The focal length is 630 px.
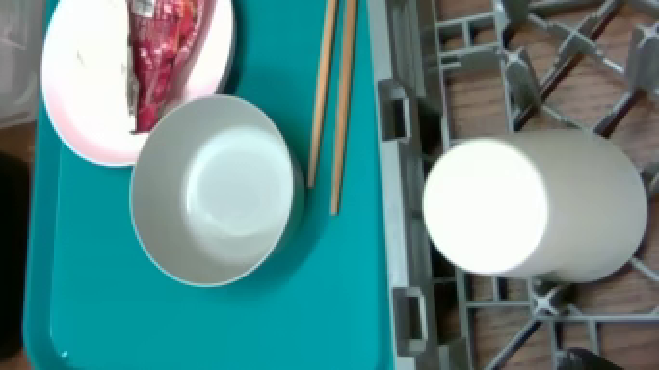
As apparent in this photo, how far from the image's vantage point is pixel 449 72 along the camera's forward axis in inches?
14.80

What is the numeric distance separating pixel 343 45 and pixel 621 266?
0.671 feet

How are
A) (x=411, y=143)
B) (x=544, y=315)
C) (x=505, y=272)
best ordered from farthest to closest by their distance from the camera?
(x=544, y=315), (x=411, y=143), (x=505, y=272)

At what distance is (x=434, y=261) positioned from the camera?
13.03 inches

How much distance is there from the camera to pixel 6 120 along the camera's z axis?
20.08 inches

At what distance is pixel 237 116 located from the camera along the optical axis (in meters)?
0.41

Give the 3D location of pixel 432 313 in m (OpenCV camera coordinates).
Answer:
(0.046, 0.058, 0.295)

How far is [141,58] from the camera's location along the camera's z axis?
0.44m

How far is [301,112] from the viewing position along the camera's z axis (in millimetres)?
419

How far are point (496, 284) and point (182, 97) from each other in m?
0.25

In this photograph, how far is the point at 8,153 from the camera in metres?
0.53

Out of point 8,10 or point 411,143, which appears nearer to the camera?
point 411,143

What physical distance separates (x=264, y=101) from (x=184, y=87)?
0.06 metres

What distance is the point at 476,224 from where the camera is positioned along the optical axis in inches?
10.43

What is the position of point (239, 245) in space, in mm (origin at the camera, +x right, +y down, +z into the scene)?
(-61, 40, 418)

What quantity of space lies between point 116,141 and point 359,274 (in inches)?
8.48

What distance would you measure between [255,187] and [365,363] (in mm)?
131

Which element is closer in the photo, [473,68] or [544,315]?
[544,315]

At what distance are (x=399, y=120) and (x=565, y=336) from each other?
14.4cm

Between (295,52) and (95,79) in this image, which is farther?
(95,79)

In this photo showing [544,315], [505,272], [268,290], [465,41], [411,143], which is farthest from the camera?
[268,290]

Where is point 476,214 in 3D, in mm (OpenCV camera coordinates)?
(59, 12, 265)

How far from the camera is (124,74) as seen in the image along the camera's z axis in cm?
44.3
